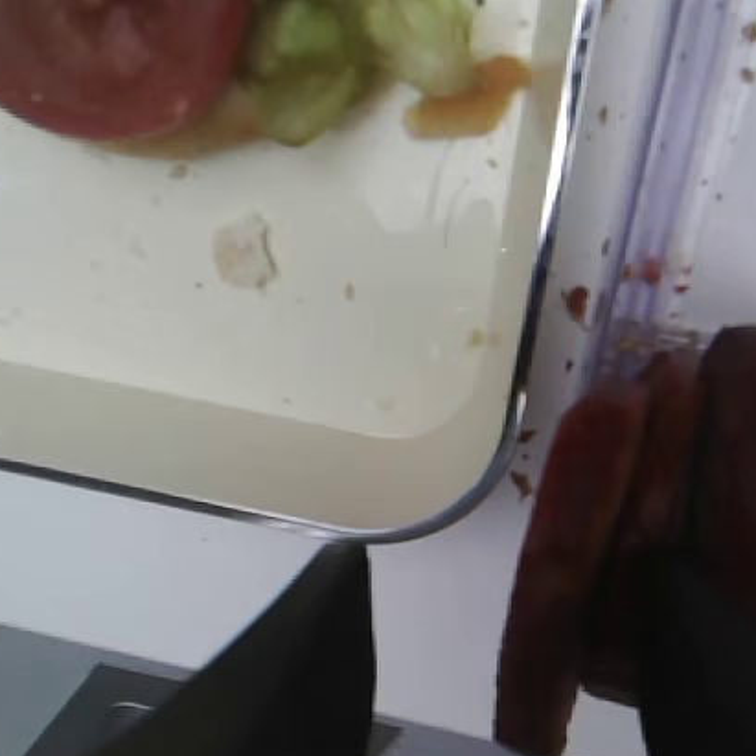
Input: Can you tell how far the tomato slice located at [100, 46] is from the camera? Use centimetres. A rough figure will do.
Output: I'd estimate 14 centimetres.
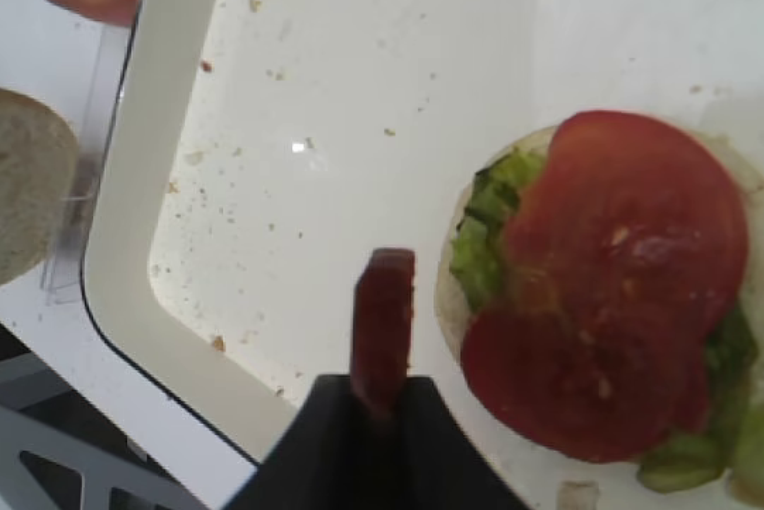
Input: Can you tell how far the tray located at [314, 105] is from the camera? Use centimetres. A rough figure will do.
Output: I'd estimate 23 centimetres.
